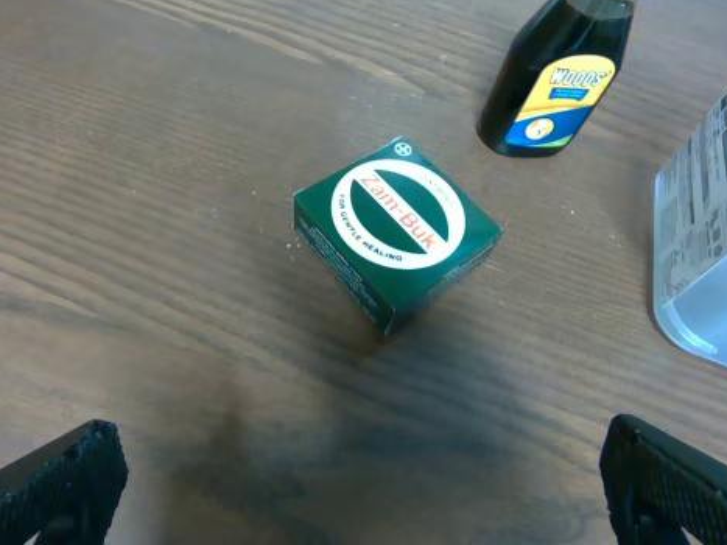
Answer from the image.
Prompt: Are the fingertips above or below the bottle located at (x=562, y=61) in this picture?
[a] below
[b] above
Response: [a]

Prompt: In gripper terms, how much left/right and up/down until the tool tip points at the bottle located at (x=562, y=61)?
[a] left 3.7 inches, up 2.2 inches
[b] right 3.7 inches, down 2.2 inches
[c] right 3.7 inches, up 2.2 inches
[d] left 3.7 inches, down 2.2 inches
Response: [c]

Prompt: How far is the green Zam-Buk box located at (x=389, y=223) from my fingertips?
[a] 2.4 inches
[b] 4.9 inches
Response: [b]

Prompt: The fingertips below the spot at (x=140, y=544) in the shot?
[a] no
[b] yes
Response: [a]

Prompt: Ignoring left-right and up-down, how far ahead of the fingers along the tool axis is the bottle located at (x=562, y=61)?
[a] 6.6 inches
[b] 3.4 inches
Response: [a]

